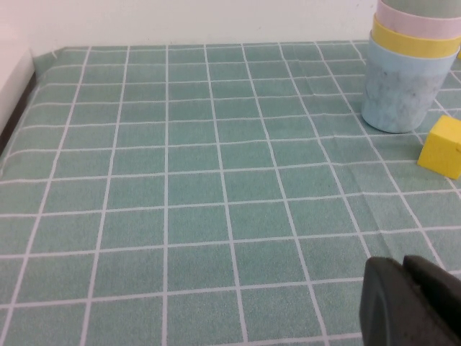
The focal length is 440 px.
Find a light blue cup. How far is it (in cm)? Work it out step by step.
Location: (402, 83)
Edges: (365, 81), (435, 95)
Span in pixels = √((435 - 365)² + (95 - 81)²) = 71 px
Physical span ≈ 6.3 cm
Depth = focal length · physical span / span in pixels = 440 · 6.3 / 71 = 39.0 cm
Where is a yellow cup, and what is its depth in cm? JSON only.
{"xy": [410, 46], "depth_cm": 36.0}
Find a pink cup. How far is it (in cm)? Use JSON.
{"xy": [408, 24], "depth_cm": 35.1}
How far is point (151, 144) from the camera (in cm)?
40.4
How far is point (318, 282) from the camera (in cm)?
29.2
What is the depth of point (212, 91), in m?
0.48
